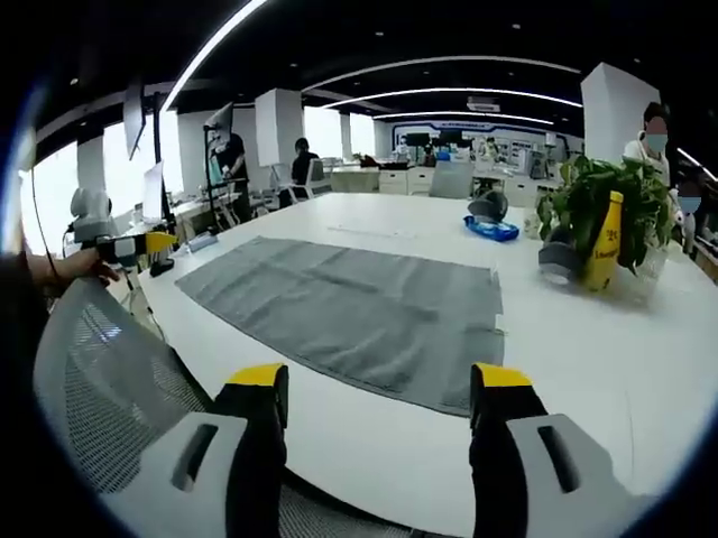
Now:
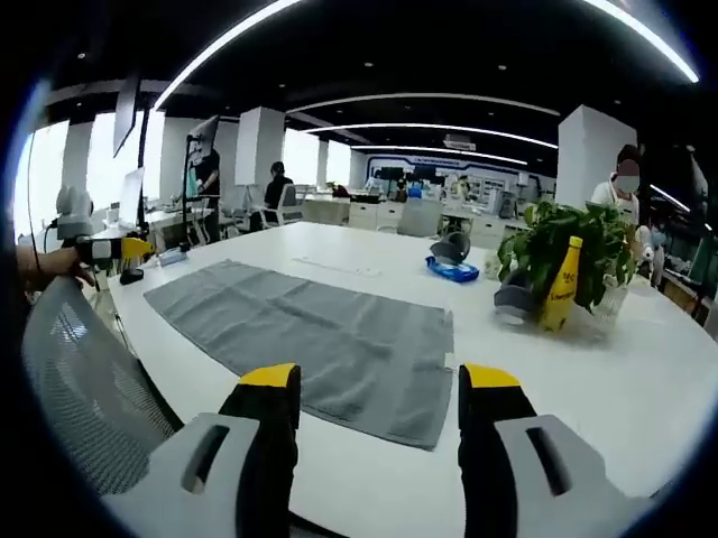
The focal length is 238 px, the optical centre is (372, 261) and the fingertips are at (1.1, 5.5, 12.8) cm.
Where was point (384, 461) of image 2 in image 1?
[431, 434]
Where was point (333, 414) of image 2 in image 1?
[380, 385]
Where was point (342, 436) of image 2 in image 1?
[389, 409]
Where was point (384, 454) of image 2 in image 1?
[432, 426]
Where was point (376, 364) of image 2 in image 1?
[423, 329]
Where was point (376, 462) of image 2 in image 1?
[426, 436]
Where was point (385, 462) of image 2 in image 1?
[432, 435]
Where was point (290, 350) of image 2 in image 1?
[330, 320]
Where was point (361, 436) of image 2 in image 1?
[410, 408]
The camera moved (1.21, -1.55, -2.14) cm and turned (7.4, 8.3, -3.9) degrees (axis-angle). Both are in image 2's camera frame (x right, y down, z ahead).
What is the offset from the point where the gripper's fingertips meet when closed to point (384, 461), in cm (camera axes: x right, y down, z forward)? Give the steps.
Same point in image 1: (431, 434)
Lens distortion: too large to triangulate
Depth ≈ 17.7 cm
Right of the camera ≈ 1.2 cm
Down from the camera ≈ 20.4 cm
Offset = (right, down, depth) − fingertips = (1.2, 20.4, 17.7) − (1.1, 5.5, 12.8) = (0.1, 14.9, 4.9) cm
Between the fingers? no
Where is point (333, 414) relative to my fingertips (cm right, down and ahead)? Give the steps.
Same point in image 1: (380, 385)
Lens distortion: too large to triangulate
Depth ≈ 23.5 cm
Right of the camera ≈ -4.5 cm
Down from the camera ≈ 18.1 cm
Offset = (right, down, depth) − fingertips = (-4.5, 18.1, 23.5) − (1.1, 5.5, 12.8) = (-5.6, 12.6, 10.7) cm
Between the fingers? no
